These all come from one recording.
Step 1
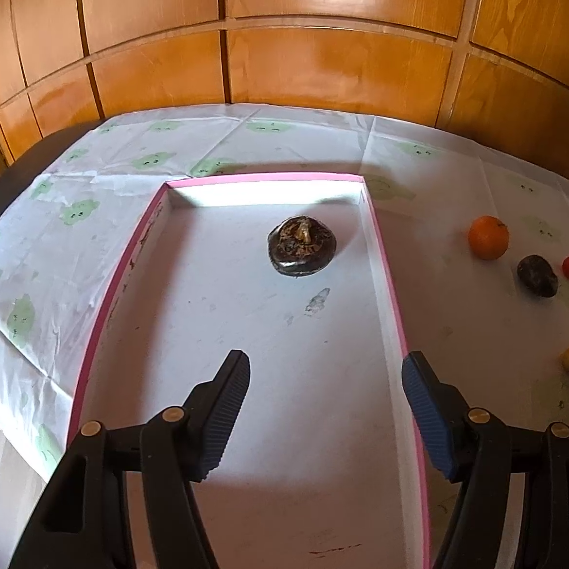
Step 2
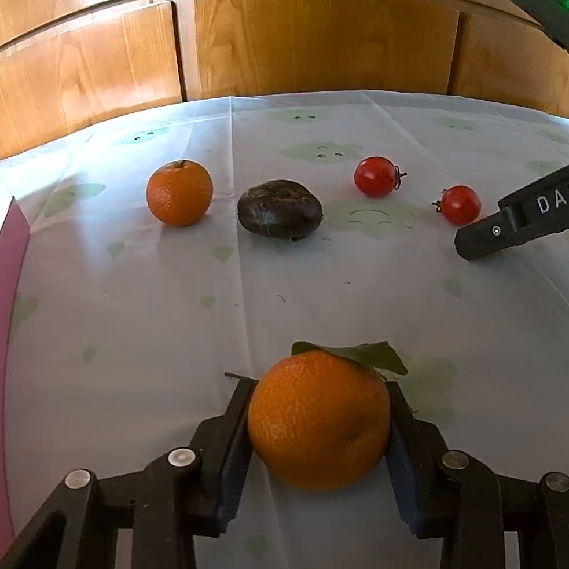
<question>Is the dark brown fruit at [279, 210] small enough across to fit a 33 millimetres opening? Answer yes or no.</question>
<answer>No.</answer>
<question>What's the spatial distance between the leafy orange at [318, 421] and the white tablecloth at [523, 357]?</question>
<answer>108 millimetres.</answer>
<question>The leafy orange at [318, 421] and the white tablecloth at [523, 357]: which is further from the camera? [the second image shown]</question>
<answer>The white tablecloth.</answer>
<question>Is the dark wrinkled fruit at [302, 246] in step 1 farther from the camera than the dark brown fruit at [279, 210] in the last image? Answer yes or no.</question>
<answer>Yes.</answer>
